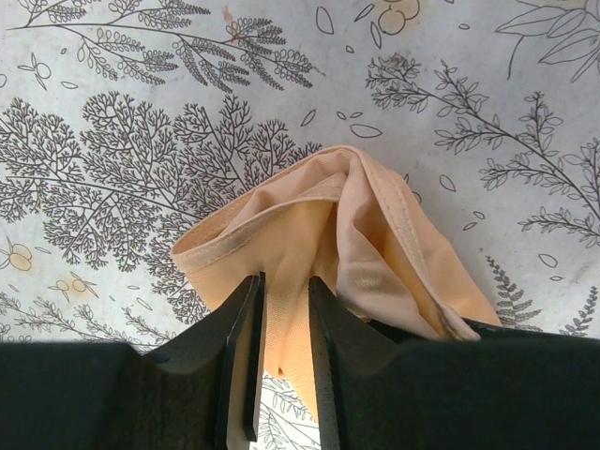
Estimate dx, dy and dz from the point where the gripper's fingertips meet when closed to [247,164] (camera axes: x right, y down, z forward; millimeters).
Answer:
(-14, -44, 7)

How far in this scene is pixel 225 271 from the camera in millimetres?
150

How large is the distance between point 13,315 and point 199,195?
130 millimetres

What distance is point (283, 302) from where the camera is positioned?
0.152 metres

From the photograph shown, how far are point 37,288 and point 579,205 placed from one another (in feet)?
0.783

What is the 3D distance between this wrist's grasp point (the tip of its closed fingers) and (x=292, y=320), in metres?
0.019

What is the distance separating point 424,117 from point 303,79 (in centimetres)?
4.4

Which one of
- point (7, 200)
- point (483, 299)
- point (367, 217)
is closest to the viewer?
point (367, 217)

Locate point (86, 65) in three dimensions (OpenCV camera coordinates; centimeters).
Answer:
(-7.9, -5.9, 14.7)

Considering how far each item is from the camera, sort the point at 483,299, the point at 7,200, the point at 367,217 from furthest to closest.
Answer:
the point at 7,200
the point at 483,299
the point at 367,217

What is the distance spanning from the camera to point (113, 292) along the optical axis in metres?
0.189

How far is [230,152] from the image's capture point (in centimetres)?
15.4

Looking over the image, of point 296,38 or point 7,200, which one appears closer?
point 296,38

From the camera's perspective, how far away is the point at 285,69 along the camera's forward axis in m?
0.140

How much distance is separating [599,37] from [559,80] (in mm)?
15

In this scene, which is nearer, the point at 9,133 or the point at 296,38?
the point at 296,38

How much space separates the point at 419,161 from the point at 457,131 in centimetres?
1.6

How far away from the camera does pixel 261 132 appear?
15.0 centimetres

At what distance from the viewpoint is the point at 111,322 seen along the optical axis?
0.648 ft

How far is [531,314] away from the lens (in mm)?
168

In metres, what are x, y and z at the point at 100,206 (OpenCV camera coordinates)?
(-0.086, -0.008, 0.171)

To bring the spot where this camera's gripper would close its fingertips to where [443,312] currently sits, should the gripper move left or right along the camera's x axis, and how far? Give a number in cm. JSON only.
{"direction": "right", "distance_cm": 4.4}

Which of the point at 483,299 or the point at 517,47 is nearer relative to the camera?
the point at 517,47

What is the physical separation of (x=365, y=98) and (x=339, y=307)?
74 mm

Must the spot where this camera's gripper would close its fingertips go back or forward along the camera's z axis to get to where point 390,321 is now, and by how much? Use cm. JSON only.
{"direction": "back", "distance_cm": 3.8}

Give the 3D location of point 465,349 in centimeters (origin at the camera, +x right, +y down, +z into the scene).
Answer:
(1.4, 1.1, 3.4)

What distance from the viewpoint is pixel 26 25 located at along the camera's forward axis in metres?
0.143
